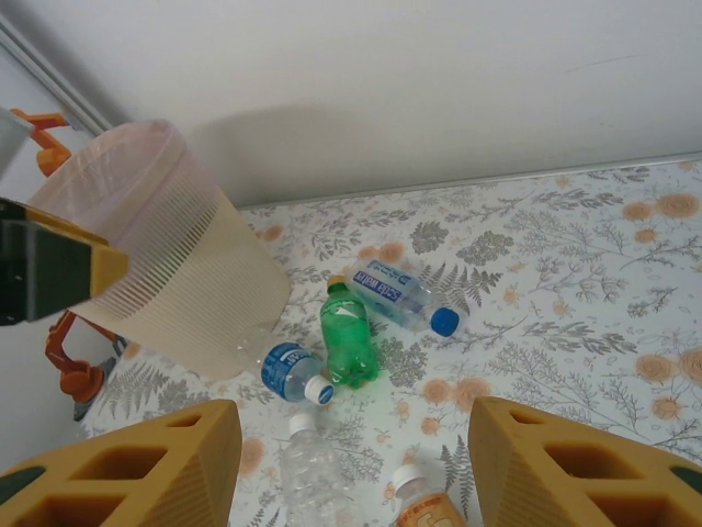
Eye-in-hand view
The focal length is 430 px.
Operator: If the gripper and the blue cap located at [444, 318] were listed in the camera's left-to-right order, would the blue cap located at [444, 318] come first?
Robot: no
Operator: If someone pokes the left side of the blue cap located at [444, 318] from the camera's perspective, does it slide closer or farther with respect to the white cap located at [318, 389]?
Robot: farther
